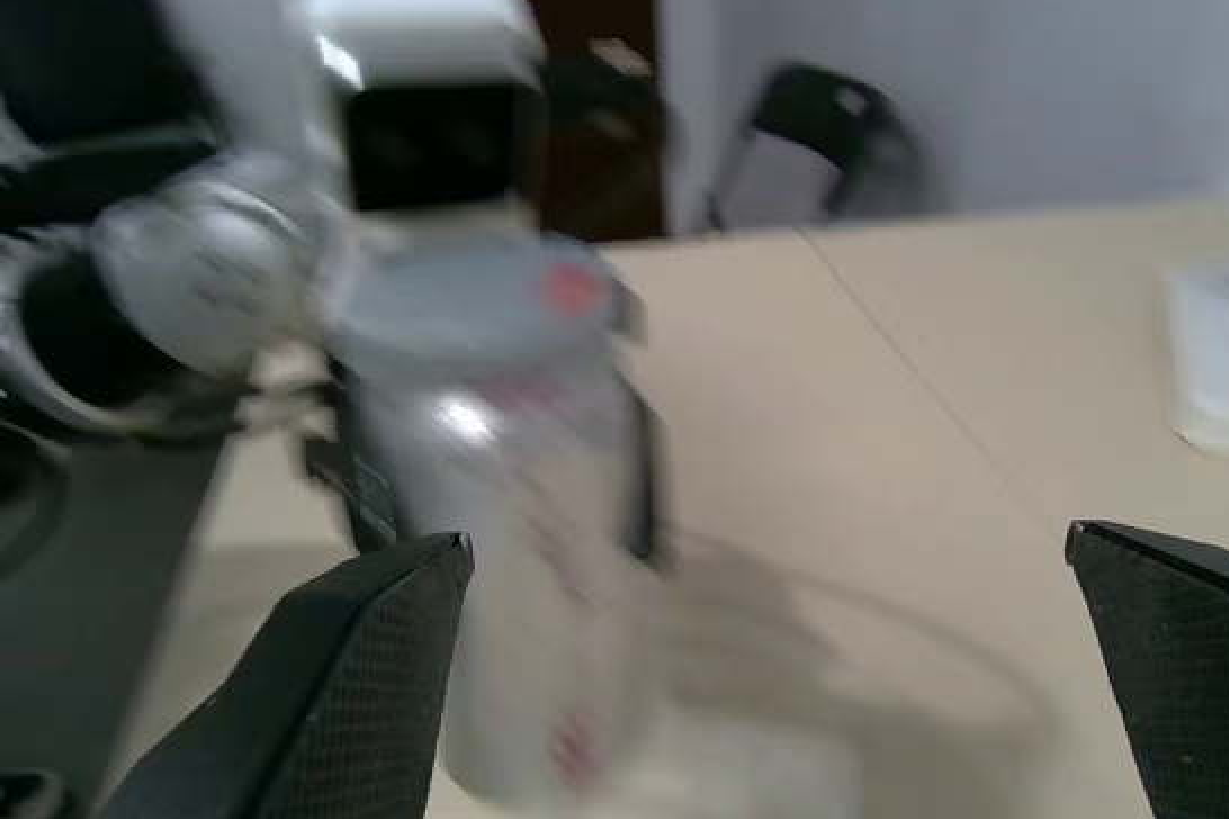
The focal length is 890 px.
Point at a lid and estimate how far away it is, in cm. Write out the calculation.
Location: (478, 304)
Edge pixels: (333, 322), (619, 290)
Span in the image = sqrt((619 - 333)^2 + (322 - 290)^2) = 288 px
Real span ≈ 4.9 cm
Depth = focal length * real span / span in the image = 890 * 4.9 / 288 = 15.1 cm
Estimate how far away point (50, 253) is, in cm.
27.9
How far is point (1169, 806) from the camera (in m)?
0.082
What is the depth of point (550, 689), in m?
0.163
